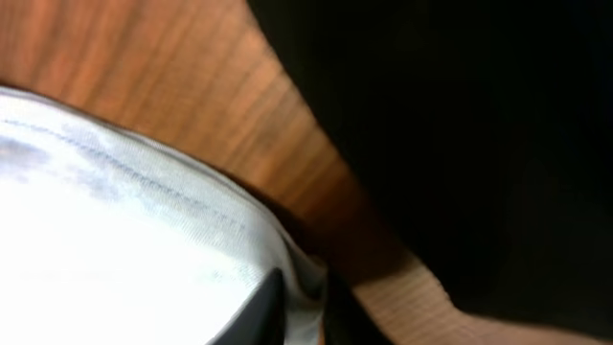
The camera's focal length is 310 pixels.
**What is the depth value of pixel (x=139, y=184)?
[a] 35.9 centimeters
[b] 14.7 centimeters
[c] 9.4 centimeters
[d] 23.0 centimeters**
c

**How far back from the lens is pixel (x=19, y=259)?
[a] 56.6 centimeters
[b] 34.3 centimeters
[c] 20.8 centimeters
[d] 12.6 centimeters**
d

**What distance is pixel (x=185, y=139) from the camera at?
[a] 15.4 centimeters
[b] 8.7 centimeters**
b

